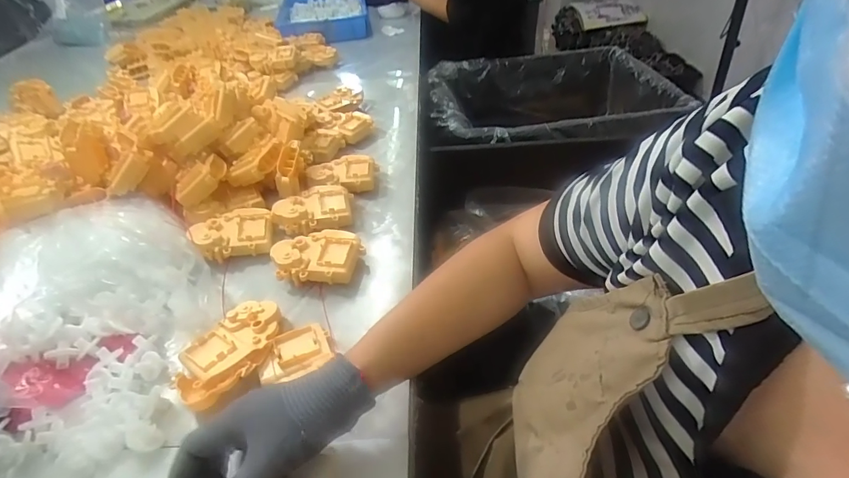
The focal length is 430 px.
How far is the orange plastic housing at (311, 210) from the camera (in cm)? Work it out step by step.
Edge pixels: (272, 218), (351, 202)
True size ≈ 10.7 cm
Size in pixels = √((351 − 272)² + (218 − 202)²) = 81 px
Depth = focal length × true size / size in pixels = 430 × 10.7 / 81 = 56.8 cm
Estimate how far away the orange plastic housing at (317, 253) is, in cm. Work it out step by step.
Edge pixels: (269, 254), (364, 252)
True size ≈ 11.1 cm
Size in pixels = √((364 − 269)² + (254 − 252)²) = 95 px
Depth = focal length × true size / size in pixels = 430 × 11.1 / 95 = 50.2 cm
